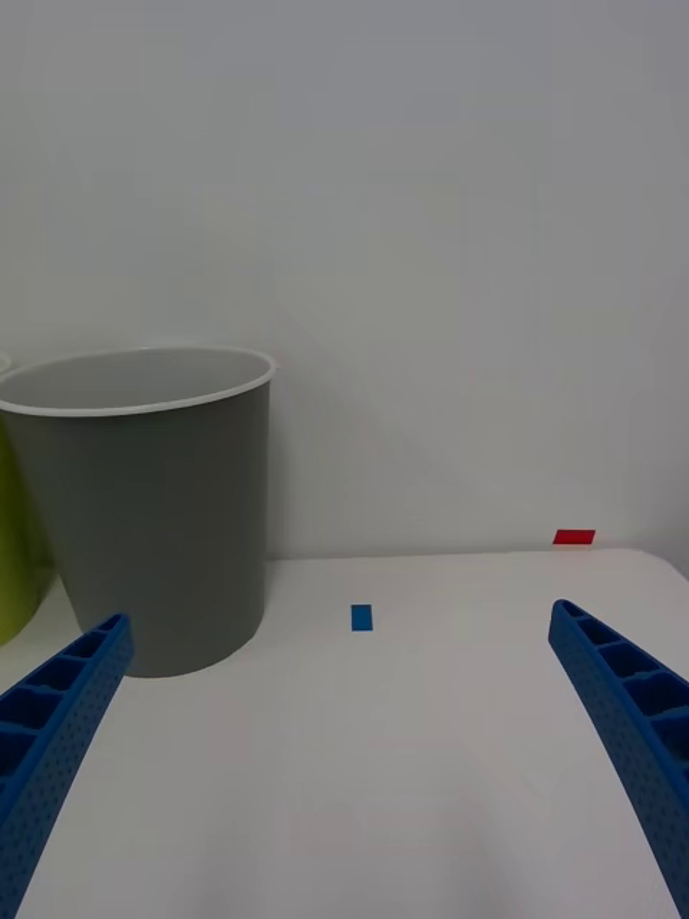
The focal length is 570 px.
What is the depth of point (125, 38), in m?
0.434
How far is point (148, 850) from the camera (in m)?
0.320
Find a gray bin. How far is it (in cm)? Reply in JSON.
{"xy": [158, 490], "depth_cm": 37.4}
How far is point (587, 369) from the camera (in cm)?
54.8
